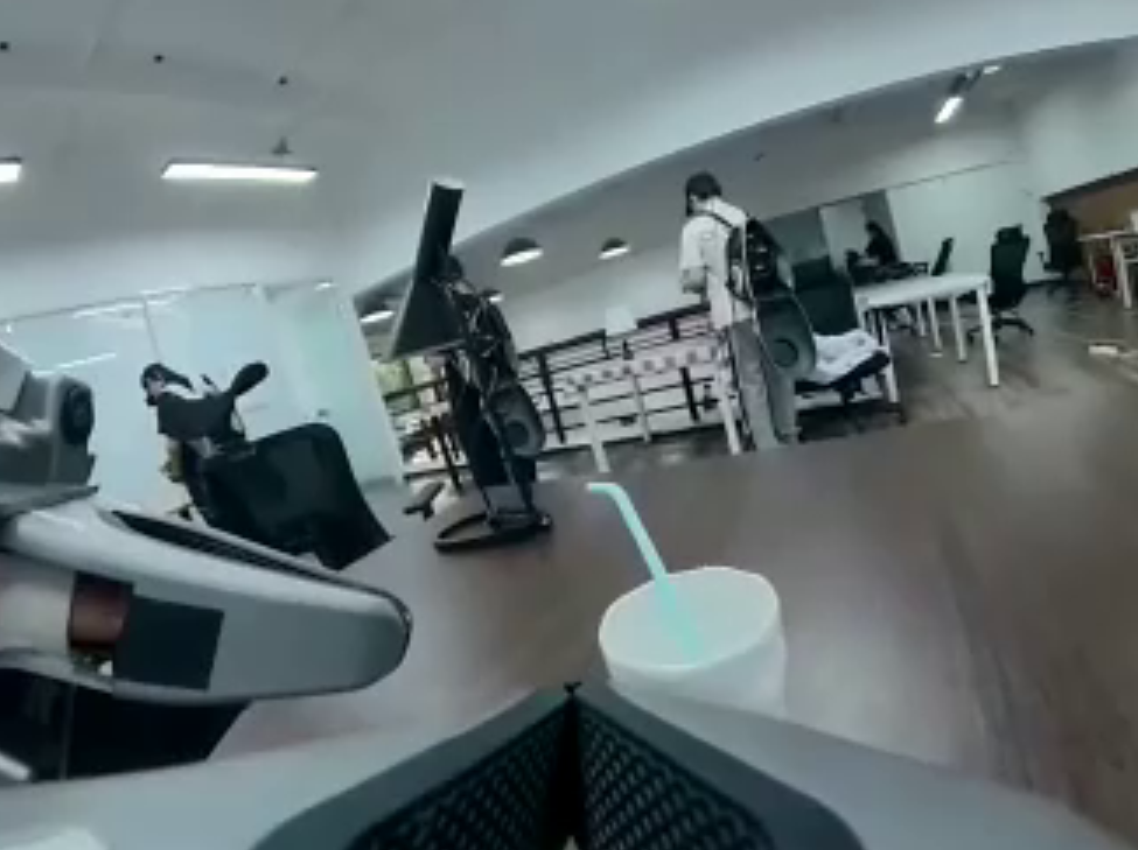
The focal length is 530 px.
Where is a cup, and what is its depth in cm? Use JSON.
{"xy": [698, 641], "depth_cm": 25.4}
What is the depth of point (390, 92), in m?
4.006
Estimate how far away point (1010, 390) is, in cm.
280.1
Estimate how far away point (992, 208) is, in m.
4.439
